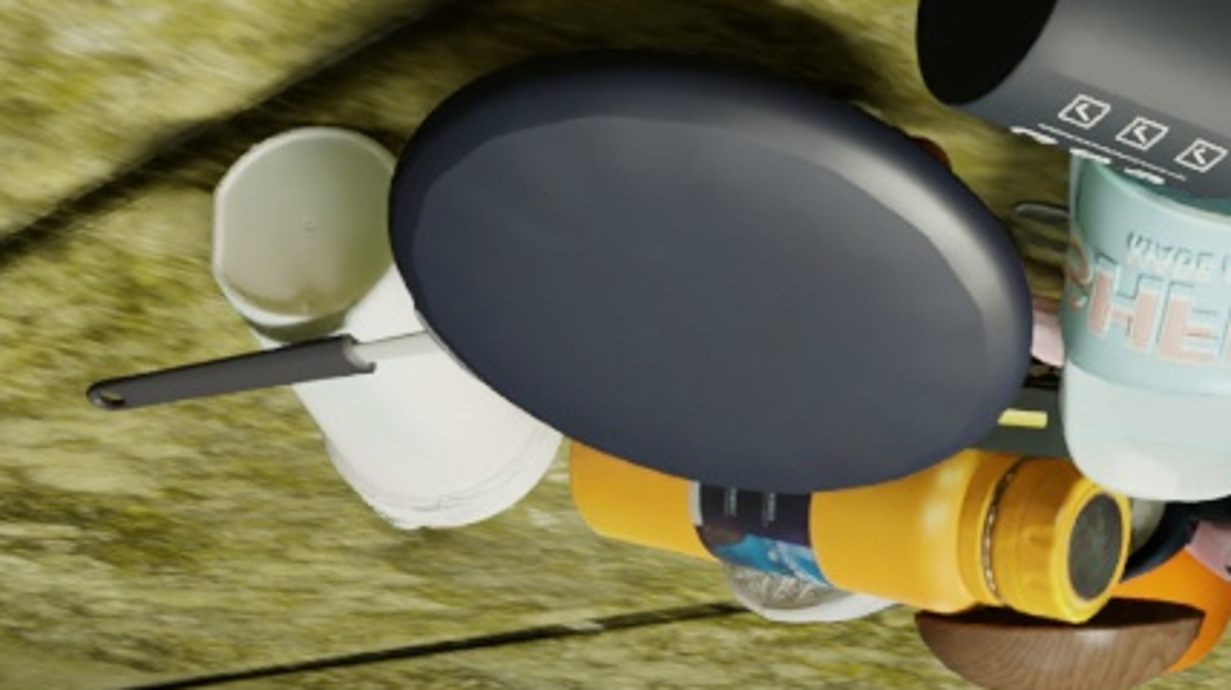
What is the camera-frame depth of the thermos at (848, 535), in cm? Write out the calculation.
Edge pixels: (572, 500), (1130, 535)
True span across the line of sight: about 22.6 cm
Span in pixels = sqrt((1130 - 572)^2 + (535 - 500)^2) = 559 px
Focal length: about 2640 px
Depth = focal length * true span / span in pixels = 2640 * 22.6 / 559 = 106.7 cm
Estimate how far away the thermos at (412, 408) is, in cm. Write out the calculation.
Edge pixels: (260, 143), (483, 520)
True span across the line of sight: about 16.2 cm
Span in pixels = sqrt((483 - 260)^2 + (520 - 143)^2) = 438 px
Depth = focal length * true span / span in pixels = 2640 * 16.2 / 438 = 97.6 cm
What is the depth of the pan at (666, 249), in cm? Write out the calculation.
Edge pixels: (396, 165), (1025, 374)
True span across the line of sight: about 20.9 cm
Span in pixels = sqrt((1025 - 396)^2 + (374 - 165)^2) = 663 px
Depth = focal length * true span / span in pixels = 2640 * 20.9 / 663 = 83.2 cm
